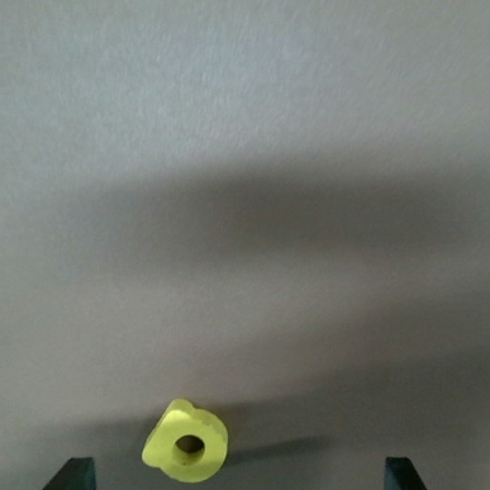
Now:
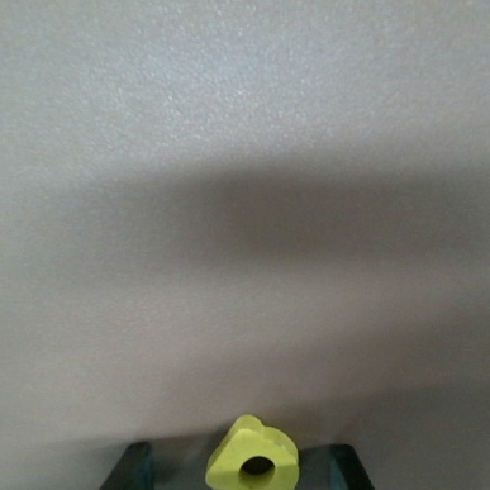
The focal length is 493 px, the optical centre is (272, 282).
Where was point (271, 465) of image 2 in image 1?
[201, 443]
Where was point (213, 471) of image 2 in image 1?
[148, 450]
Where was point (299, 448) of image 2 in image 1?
[229, 427]
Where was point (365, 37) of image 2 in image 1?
[267, 63]
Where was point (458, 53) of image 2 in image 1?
[348, 77]
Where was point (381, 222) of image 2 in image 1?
[289, 224]
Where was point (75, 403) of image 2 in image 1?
[23, 391]
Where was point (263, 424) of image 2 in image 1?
[194, 406]
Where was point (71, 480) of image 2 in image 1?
[22, 462]
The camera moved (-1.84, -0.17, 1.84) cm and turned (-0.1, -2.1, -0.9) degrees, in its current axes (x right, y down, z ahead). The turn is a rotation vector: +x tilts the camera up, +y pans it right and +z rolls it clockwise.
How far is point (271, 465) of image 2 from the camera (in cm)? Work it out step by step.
In image 1: (201, 443)
Lens distortion: small
Without the rotation = (201, 443) rotated by (0.1, 2.1, 0.9) degrees = (217, 440)
Shift in x = 217 - 271 = -54 px
Pixels from centre = 217 - 272 = -55 px
Depth = (focal length * move right - pixels from centre * move ahead) / shift = (493 * (-1.84) - (-55) * 1.84) / (-54) = (-907.12 - (-101.2)) / (-54) = -805.92 / (-54) = 14.9 cm
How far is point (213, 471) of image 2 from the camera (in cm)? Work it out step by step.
In image 1: (148, 450)
Lens distortion: small
Without the rotation = (148, 450) rotated by (0.1, 2.1, 0.9) degrees = (165, 446)
Shift in x = 165 - 213 = -48 px
Pixels from centre = 165 - 272 = -107 px
Depth = (focal length * move right - pixels from centre * move ahead) / shift = (493 * (-1.84) - (-107) * 1.84) / (-48) = (-907.12 - (-196.88)) / (-48) = -710.24 / (-48) = 14.8 cm
